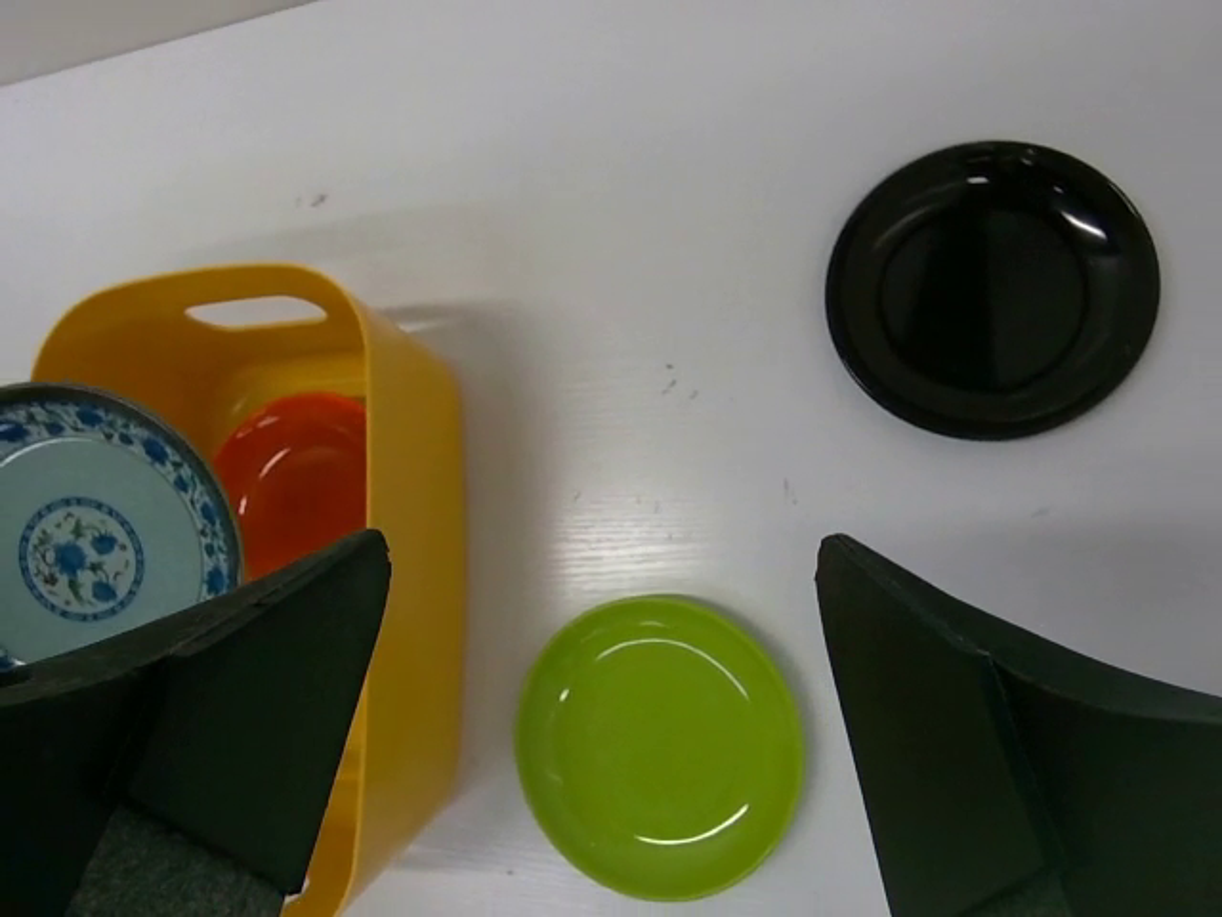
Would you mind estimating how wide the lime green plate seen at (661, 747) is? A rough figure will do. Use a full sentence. The breadth of the lime green plate seen at (661, 747) is about 15 centimeters.
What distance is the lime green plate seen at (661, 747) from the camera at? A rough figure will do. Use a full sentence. The lime green plate seen at (661, 747) is at a depth of 39 centimeters.
